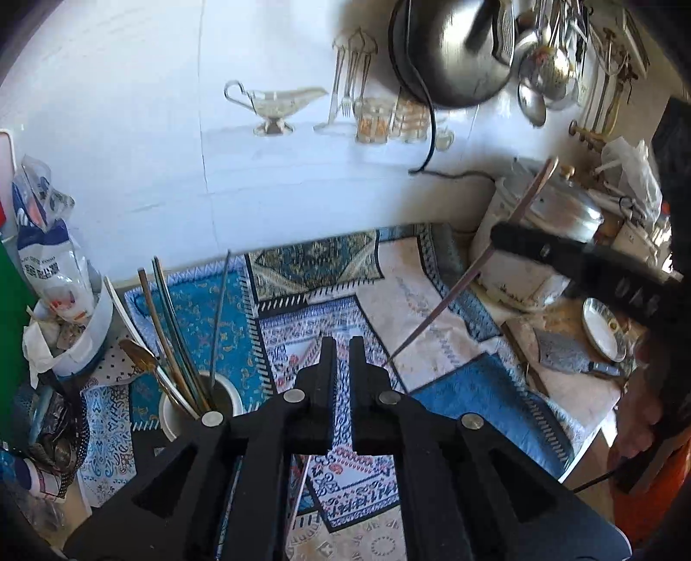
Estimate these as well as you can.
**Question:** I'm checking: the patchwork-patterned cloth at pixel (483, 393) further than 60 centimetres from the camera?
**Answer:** no

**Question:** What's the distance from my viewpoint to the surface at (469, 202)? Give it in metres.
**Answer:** 0.536 metres

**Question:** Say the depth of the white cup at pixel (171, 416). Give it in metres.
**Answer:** 0.201 metres

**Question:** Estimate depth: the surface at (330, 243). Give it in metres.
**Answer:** 0.461 metres

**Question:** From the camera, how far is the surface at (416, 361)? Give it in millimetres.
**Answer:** 387 millimetres

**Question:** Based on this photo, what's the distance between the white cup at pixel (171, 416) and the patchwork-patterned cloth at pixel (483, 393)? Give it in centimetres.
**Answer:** 42.8 centimetres

